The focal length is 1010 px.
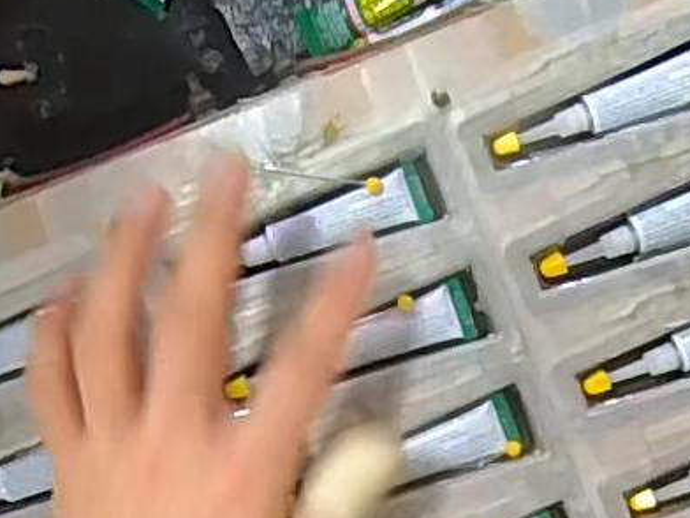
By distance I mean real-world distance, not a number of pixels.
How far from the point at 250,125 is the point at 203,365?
0.090m

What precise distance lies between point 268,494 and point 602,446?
116 mm

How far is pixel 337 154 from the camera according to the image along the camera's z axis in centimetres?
33.7

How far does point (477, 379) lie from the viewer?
0.329 m

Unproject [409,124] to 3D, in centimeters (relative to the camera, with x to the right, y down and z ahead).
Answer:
(2.2, -4.3, 33.7)

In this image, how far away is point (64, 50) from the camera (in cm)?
39.0

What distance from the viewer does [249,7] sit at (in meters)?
0.385

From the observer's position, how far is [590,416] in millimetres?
322

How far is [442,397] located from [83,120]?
0.547ft

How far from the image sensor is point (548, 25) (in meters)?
0.333

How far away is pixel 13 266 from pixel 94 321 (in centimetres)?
7.4

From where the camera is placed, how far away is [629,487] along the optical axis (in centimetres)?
32.0

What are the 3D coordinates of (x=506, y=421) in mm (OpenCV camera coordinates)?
(54, 55, 329)

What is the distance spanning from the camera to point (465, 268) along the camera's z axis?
0.334 metres

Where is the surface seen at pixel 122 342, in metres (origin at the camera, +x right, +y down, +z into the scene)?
(-0.061, 0.024, 0.286)

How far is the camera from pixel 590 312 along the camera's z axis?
0.327 metres
